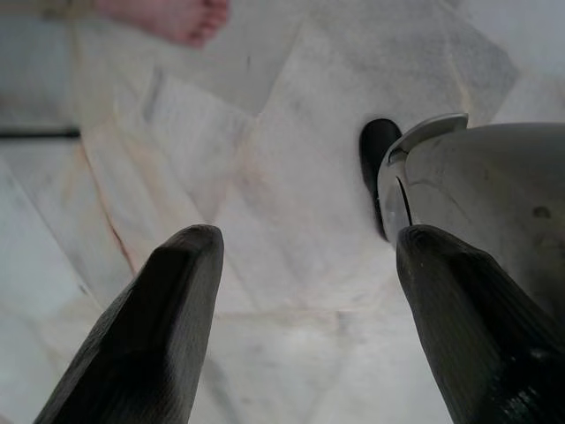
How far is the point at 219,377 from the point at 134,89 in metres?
0.60

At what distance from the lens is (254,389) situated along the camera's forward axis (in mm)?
739

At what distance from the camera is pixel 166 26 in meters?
0.58

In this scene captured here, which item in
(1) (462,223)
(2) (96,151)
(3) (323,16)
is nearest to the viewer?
(1) (462,223)

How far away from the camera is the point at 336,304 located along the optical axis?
66.0cm

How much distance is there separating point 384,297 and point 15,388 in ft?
3.14

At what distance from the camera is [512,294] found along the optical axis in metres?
0.06

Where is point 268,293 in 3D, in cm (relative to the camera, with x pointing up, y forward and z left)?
(-15.9, 68.1, 2.8)

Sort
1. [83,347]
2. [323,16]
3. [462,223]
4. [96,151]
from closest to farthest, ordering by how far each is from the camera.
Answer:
[83,347] < [462,223] < [323,16] < [96,151]

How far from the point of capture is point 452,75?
1.782 ft

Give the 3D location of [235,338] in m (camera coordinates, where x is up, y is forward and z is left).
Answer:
(-0.259, 0.718, 0.097)

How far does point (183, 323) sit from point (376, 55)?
0.58 m

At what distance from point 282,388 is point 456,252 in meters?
0.74

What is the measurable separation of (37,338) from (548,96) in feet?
3.81

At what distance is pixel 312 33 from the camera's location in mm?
571

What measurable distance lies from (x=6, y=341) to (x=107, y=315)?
1107mm

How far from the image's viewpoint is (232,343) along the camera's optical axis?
0.72 meters

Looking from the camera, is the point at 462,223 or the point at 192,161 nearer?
the point at 462,223

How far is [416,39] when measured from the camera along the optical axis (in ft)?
1.78

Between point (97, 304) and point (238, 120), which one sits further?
point (97, 304)

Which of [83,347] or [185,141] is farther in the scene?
[185,141]

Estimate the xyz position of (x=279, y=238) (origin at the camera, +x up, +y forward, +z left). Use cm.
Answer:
(-5.0, 65.2, 0.8)

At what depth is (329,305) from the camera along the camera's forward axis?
2.177 feet
